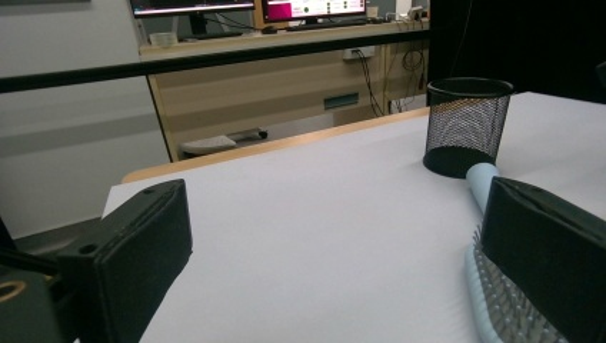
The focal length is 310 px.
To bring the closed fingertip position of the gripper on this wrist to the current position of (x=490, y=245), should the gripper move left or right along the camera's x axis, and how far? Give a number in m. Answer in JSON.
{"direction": "right", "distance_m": 0.044}

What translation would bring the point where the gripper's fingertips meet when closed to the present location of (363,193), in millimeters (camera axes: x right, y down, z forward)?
(57, 17, 229)

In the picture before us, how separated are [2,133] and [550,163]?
5.256 feet

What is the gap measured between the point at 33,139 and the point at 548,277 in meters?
1.559

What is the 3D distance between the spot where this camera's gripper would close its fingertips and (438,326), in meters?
0.141

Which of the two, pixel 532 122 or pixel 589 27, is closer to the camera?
pixel 532 122

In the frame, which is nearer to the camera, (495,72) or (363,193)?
(363,193)

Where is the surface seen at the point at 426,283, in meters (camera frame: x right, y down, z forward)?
(0.089, 0.081, 0.224)

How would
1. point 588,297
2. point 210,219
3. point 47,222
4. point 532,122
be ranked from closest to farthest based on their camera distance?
point 588,297, point 210,219, point 532,122, point 47,222

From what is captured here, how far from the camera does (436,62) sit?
4.849 ft

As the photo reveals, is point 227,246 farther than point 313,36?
No

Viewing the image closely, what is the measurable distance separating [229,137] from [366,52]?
113.6 cm

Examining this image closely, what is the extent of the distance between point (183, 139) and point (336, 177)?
123.4cm

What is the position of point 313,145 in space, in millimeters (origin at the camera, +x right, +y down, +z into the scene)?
(16, -42, 486)

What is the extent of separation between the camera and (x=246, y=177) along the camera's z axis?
1.314 ft

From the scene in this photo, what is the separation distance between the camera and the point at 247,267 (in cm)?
25.3

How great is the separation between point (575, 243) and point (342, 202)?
266 mm

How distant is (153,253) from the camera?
7.2cm

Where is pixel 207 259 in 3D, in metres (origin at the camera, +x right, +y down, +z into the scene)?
(-0.082, 0.075, 0.266)

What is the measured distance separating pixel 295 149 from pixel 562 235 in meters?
0.416

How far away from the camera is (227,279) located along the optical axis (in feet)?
0.795

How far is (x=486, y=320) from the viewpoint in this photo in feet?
0.595

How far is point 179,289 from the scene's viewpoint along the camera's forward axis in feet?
0.776

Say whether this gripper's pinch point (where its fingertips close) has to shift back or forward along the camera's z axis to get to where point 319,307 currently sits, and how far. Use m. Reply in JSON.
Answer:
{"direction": "forward", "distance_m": 0.099}

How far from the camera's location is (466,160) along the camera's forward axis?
1.137 ft

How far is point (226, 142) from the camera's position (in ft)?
6.659

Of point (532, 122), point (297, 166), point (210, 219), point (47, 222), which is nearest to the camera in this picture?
point (210, 219)
